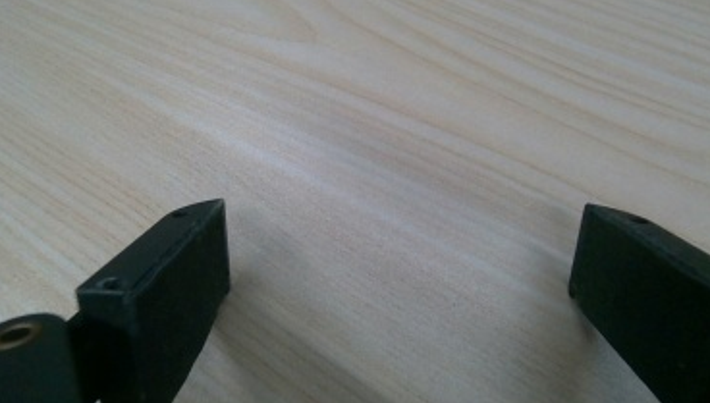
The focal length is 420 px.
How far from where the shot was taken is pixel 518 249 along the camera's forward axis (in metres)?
0.107

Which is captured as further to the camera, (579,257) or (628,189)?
(628,189)

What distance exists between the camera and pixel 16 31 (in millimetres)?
143

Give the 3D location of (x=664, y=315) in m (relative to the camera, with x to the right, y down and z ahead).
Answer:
(0.046, 0.017, 0.062)

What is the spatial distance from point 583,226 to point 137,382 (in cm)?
8.0

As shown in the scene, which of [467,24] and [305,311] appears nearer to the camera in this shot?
[305,311]

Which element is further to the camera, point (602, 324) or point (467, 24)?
point (467, 24)

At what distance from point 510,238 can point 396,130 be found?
0.044m

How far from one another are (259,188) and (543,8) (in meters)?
0.120

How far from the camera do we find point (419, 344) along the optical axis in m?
0.097

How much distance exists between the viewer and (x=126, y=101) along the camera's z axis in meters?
0.129

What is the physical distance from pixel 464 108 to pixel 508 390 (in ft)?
0.257

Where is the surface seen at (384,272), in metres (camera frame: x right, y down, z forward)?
(0.007, 0.018, 0.104)

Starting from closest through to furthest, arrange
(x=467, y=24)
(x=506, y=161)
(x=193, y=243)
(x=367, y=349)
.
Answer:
(x=193, y=243), (x=367, y=349), (x=506, y=161), (x=467, y=24)

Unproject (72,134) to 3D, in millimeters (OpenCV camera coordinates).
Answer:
(-84, -20, 123)

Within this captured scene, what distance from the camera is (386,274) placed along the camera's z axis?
104 mm

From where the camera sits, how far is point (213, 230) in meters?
0.080

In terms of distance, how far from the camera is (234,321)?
9.9 cm

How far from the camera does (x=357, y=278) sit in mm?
104

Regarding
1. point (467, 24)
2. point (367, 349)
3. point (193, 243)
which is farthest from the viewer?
point (467, 24)

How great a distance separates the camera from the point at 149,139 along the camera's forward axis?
0.122 meters

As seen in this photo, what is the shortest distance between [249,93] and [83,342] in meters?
0.091

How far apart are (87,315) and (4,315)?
6.5 cm
